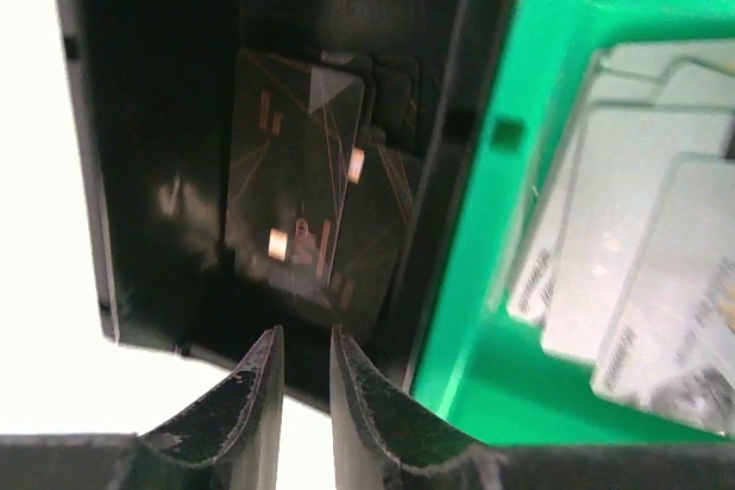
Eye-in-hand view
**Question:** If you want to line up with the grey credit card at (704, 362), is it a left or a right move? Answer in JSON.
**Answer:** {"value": "right"}

